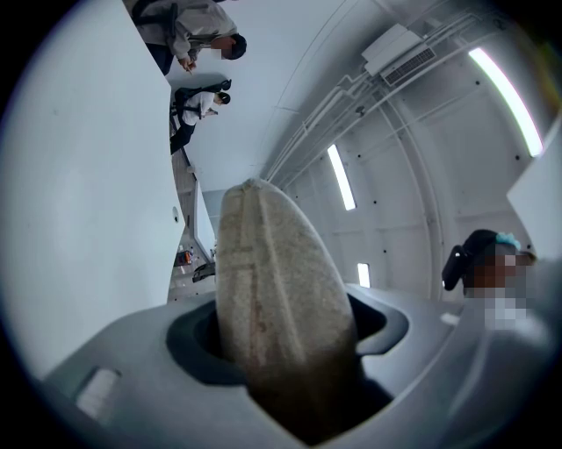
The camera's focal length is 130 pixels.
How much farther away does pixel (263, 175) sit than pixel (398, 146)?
10.7 ft.

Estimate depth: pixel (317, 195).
12.2 ft.

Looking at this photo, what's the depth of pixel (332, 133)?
8.4 ft.

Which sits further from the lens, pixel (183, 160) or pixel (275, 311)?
Pixel (183, 160).

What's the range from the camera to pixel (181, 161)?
7.7 ft.

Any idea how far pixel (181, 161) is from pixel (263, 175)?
9.7 ft.

